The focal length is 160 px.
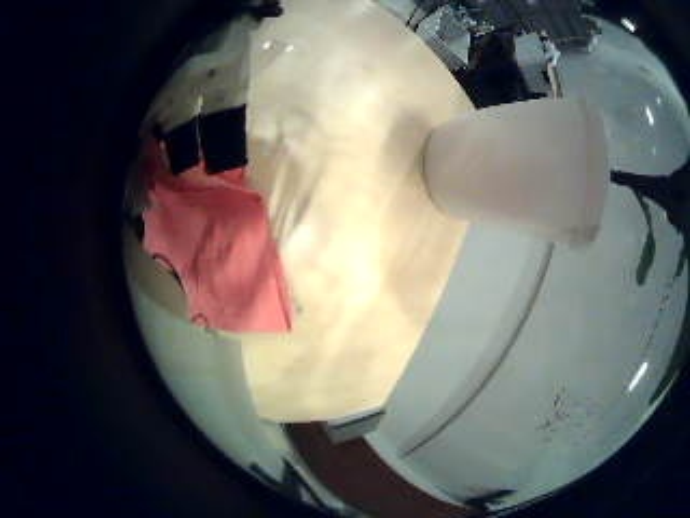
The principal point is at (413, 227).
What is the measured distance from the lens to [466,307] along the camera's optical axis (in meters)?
0.699

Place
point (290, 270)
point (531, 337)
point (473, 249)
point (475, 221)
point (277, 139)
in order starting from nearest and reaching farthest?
point (277, 139) < point (290, 270) < point (475, 221) < point (531, 337) < point (473, 249)

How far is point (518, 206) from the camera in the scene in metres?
0.141

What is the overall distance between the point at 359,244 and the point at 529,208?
0.187 meters

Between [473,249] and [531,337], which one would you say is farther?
[473,249]

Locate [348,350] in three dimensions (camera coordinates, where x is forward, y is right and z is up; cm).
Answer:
(20.2, -10.2, -19.1)

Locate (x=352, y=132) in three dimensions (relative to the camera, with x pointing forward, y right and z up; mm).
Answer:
(149, -65, 101)

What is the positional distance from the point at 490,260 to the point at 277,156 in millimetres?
780

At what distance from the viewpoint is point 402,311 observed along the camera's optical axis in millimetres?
259

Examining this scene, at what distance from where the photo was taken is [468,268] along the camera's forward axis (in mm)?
751

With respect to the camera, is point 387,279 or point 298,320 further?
point 387,279

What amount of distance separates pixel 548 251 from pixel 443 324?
1.989ft

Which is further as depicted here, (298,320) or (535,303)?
(535,303)

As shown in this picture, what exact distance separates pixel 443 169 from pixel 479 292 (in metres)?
0.668

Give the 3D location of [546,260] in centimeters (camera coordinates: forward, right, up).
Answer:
(53.0, 53.6, -12.9)

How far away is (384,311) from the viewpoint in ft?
0.767

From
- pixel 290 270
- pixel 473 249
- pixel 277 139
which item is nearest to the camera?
pixel 277 139

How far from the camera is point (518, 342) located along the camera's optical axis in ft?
1.609

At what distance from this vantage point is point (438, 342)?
73.2cm

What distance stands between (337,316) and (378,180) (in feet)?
0.591

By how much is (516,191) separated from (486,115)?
0.092 metres

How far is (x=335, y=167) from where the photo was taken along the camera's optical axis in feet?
0.486

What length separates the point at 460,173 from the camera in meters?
0.177
